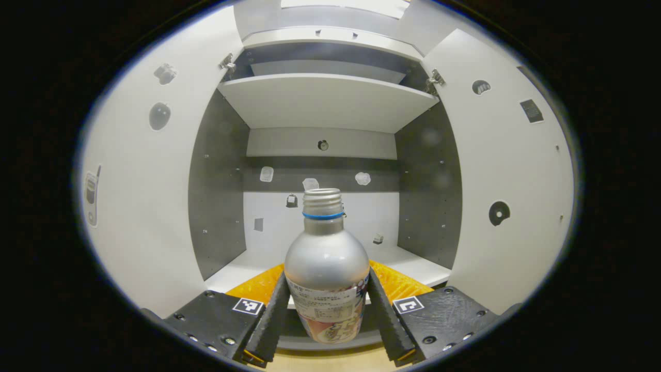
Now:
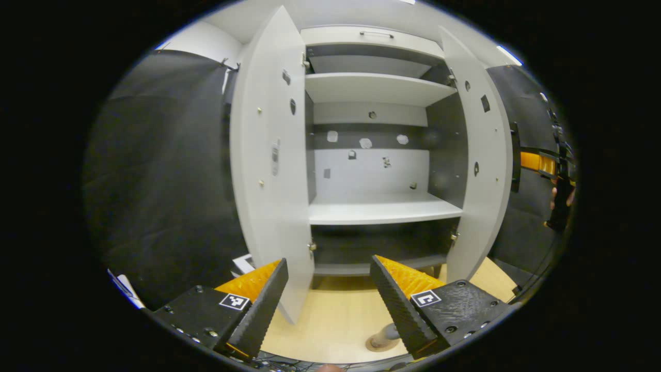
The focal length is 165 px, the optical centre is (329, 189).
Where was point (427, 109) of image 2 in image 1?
[396, 136]
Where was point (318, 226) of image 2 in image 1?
hidden
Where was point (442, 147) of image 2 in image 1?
[418, 186]
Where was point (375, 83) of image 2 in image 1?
[322, 95]
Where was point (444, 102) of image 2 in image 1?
[420, 121]
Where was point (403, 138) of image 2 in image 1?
[364, 177]
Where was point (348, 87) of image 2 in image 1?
[287, 103]
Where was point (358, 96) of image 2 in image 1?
[303, 120]
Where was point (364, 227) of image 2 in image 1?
hidden
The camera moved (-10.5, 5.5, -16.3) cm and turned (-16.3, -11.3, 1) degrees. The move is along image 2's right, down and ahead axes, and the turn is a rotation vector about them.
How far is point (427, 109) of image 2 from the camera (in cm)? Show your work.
Match in image 1: (396, 136)
Lens distortion: too large to triangulate
Depth ≈ 53.7 cm
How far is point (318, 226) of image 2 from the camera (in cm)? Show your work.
Match in image 1: hidden, so can't triangulate
Depth ≈ 68.6 cm
